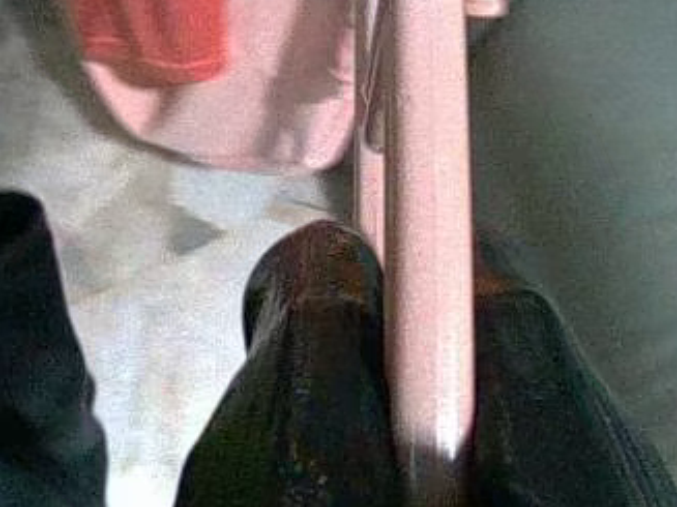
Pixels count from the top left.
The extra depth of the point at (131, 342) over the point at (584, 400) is 699mm.
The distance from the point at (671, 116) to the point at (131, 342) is 515mm.
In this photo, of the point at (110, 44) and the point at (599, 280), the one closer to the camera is the point at (599, 280).
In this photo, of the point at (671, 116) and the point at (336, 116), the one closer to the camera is the point at (671, 116).
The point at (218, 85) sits 533mm from the camera.
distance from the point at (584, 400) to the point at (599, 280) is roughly 390mm
